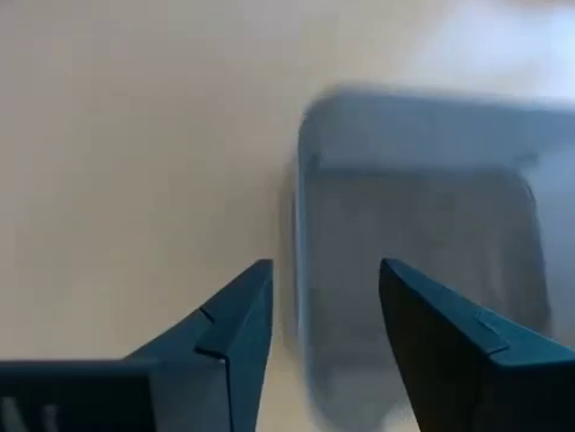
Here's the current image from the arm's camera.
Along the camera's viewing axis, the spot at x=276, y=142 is 0.217 m out.
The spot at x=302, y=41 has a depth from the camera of 0.229 m.
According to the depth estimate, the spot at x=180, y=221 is 0.202 m from the camera.
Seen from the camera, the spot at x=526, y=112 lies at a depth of 0.237 m.
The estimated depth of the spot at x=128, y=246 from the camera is 0.195 m.
